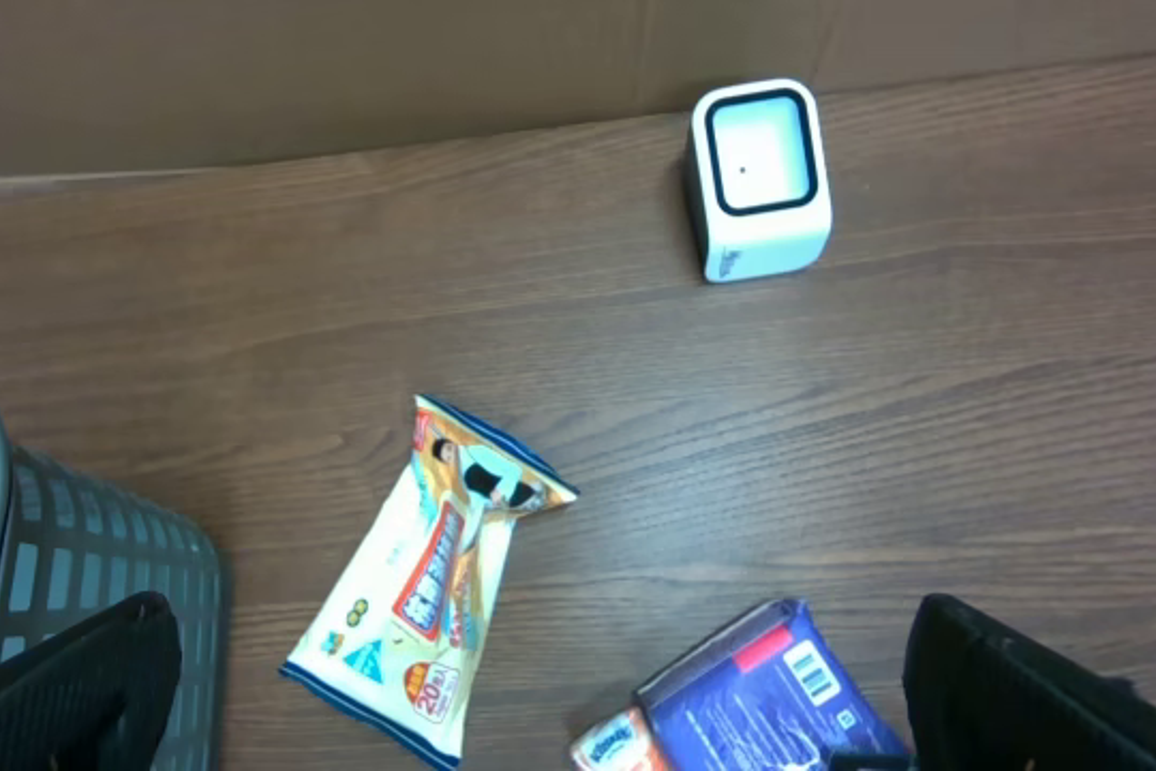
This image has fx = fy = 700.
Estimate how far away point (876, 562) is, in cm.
48.3
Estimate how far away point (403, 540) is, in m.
0.498
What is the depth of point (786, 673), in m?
0.413
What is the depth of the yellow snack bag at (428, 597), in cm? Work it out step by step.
True span ~ 21.0 cm
Edge pixels: (367, 720), (509, 437)
Span in the image = sqrt((509 - 367)**2 + (720 - 437)**2) = 317 px
Depth = focal length * true span / span in the image = 700 * 21.0 / 317 = 46.4 cm
